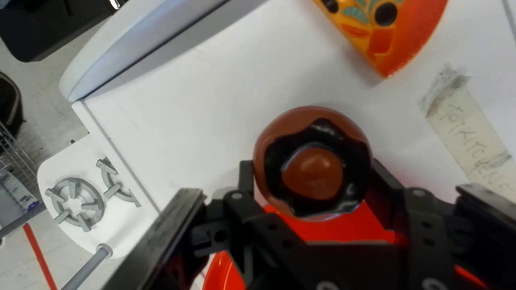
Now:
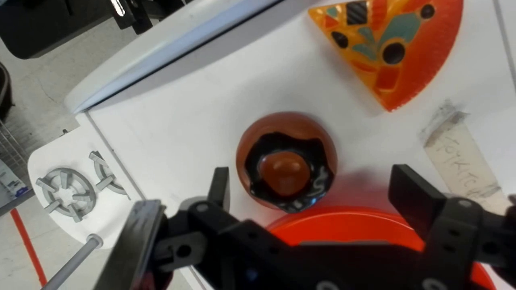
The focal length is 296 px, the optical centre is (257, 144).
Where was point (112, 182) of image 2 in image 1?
[119, 189]
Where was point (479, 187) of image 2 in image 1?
[488, 157]
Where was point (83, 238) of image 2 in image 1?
[92, 248]
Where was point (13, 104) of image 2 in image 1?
[24, 120]
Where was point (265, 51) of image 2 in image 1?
[256, 25]
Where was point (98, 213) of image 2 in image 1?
[107, 222]
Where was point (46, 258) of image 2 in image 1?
[59, 273]
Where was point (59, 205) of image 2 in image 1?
[69, 215]
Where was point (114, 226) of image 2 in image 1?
[123, 235]
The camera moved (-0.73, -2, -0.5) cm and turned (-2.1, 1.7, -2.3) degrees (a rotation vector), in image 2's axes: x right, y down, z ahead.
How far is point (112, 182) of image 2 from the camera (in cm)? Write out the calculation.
In image 1: (119, 189)
Lens distortion: small
Without the rotation = (119, 189) rotated by (2.1, -1.7, 2.3) degrees = (107, 173)
Shift in y = 173 - 182 = -9 px, too small to triangulate
Depth: about 67.3 cm
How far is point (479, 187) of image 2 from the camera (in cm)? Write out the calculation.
In image 1: (488, 157)
Lens distortion: small
Without the rotation = (488, 157) rotated by (2.1, -1.7, 2.3) degrees = (473, 155)
Shift in y = 155 - 187 = -32 px
Pixels from centre = 155 - 144 = 11 px
Depth = (focal length * move down - pixels from centre * move ahead) / shift = (296 * (-2) - 11 * (-0.5)) / (-32) = (-592 - (-5.5)) / (-32) = -586.5 / (-32) = 18.3 cm
